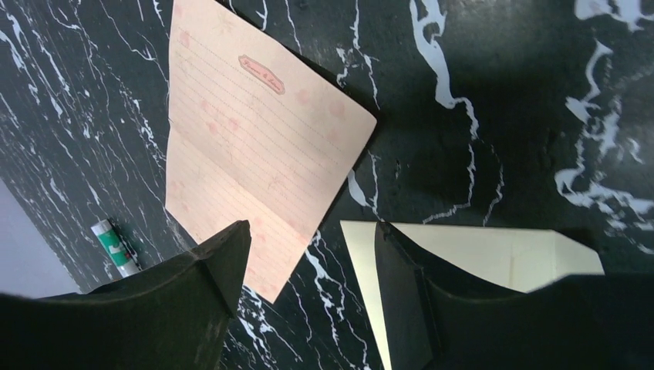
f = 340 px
extra camera distance pixel column 104, row 65 compared to pixel column 472, row 102 = 13 cm
Distance (pixel column 346, row 145, pixel column 508, row 225) = 9 cm
estimated 3D distance, pixel column 472, row 102 to pixel column 203, row 70 = 16 cm
camera depth of pixel column 203, row 70 = 21 cm
point-to-point distance pixel column 104, row 65–pixel column 620, row 164 = 33 cm
range to pixel column 346, row 145 = 17 cm
measured depth of pixel column 508, row 225 = 15 cm
